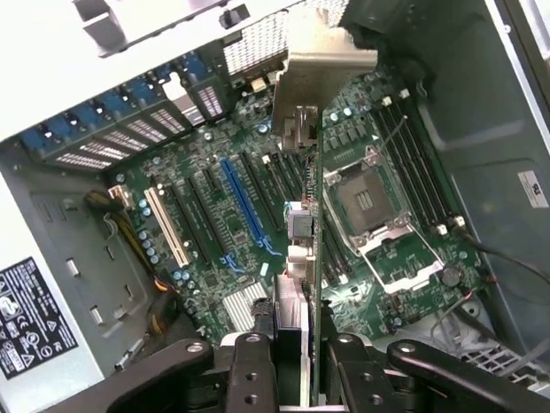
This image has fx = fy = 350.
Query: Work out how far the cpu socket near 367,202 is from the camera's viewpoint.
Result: Approx. 368 millimetres.
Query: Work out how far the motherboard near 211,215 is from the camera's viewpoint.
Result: Approx. 362 millimetres.
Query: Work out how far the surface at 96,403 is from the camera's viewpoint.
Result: Approx. 74 millimetres.
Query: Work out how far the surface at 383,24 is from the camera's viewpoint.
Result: Approx. 304 millimetres.
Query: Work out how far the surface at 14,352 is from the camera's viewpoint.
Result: Approx. 217 millimetres.
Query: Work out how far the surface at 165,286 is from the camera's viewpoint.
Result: Approx. 326 millimetres.
